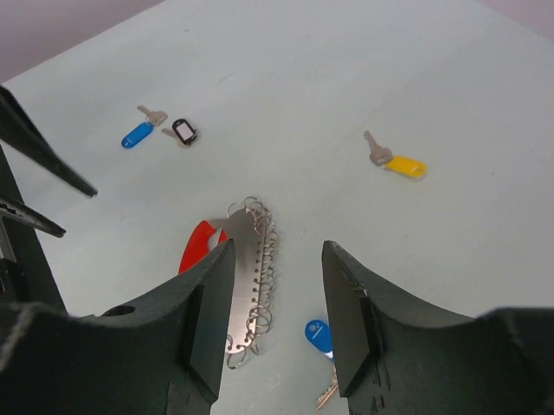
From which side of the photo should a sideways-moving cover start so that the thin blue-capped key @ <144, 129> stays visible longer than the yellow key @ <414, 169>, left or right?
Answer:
right
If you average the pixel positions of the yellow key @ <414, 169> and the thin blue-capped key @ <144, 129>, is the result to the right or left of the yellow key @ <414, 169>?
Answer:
left
